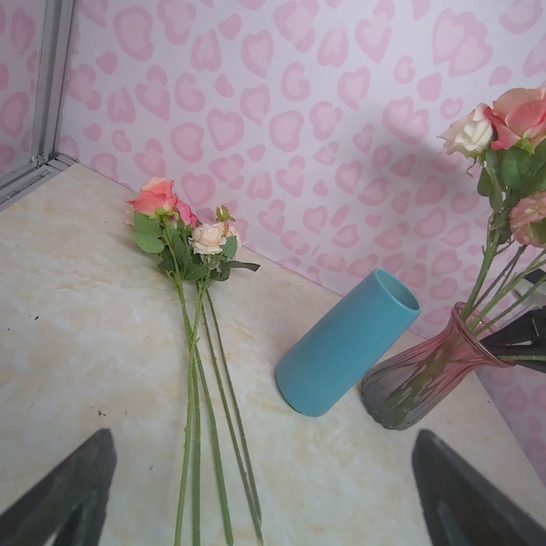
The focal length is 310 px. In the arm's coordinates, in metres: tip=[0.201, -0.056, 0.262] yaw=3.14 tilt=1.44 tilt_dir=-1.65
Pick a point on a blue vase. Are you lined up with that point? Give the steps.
Blue vase: pixel (334, 355)
Spot straight below the gripper: below the image
Gap right in the image ≈ 0.189 m
Gap up in the image ≈ 0.213 m
Image right, in the arm's axes = (cos(yaw), sin(yaw)) = (cos(3.14), sin(3.14)) = (-1.000, 0.002)
Image up, in the arm's axes = (-sin(yaw), cos(yaw)) = (-0.002, -1.000)
Move = gap right × image right + gap up × image up = 0.189 × (-1.000, 0.002) + 0.213 × (-0.002, -1.000) = (-0.189, -0.213) m
Target = tip + move = (0.201, -0.056) + (-0.189, -0.213) = (0.012, -0.269) m
Distance to move = √((-0.189)² + (-0.213)²) = 0.285 m
Lined up (within 0.02 m)? 0.285 ≥ 0.02, so no
